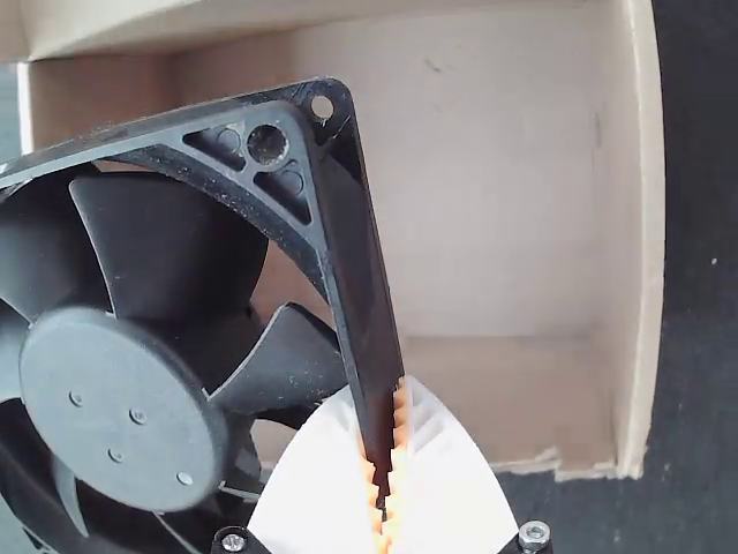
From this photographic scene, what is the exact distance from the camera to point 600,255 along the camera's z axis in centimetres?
22.1

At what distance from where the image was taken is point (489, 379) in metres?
0.228

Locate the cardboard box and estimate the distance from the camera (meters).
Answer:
(507, 208), 0.227 meters

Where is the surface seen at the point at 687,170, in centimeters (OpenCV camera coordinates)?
(11.3, -4.4, 20.2)

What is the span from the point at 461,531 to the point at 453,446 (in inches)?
0.97

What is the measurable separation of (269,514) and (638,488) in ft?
0.631

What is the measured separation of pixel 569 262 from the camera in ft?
0.742

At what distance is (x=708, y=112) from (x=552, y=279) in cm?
9.0

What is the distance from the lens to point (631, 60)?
0.121 metres

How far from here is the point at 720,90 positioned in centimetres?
18.9

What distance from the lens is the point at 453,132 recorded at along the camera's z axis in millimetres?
224

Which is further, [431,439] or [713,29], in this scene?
[713,29]

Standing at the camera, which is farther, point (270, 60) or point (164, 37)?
point (270, 60)

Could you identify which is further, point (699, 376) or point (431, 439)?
point (699, 376)

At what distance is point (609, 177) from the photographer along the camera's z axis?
202mm

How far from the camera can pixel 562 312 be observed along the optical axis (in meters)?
0.232

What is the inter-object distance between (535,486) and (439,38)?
185 millimetres

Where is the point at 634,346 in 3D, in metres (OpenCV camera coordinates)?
(0.062, 0.013, 0.142)
